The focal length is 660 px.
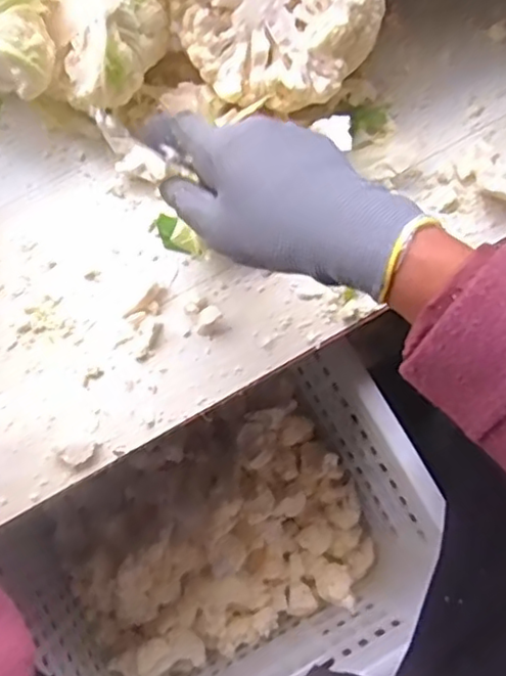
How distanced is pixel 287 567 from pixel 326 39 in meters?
0.500

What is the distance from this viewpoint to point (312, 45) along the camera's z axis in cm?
45.1

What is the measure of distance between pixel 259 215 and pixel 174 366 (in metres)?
0.162

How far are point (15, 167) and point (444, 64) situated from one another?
1.098 feet

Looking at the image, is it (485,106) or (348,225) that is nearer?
(348,225)

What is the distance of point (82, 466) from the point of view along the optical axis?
0.440 m

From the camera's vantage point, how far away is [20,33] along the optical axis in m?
0.424

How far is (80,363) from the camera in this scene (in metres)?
0.457

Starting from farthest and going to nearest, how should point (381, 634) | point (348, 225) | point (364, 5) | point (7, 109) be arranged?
point (381, 634)
point (7, 109)
point (364, 5)
point (348, 225)

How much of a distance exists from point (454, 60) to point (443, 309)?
30.5 cm

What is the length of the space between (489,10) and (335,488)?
0.443m

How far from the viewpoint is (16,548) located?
2.270ft

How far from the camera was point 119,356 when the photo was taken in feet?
1.515

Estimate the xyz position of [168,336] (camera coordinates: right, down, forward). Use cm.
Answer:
(-6.1, 0.0, 46.8)

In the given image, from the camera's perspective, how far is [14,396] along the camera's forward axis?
449 mm

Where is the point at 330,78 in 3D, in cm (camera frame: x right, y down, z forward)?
(5.1, -17.5, 46.3)

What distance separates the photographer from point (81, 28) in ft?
1.482

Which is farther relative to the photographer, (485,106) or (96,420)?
(485,106)

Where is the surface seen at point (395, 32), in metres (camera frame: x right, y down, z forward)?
(0.104, -0.227, 0.517)

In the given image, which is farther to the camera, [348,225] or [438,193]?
[438,193]

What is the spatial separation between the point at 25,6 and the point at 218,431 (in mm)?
429

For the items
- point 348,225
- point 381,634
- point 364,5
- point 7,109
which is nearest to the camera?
point 348,225

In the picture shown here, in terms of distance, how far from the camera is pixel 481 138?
52.0 centimetres
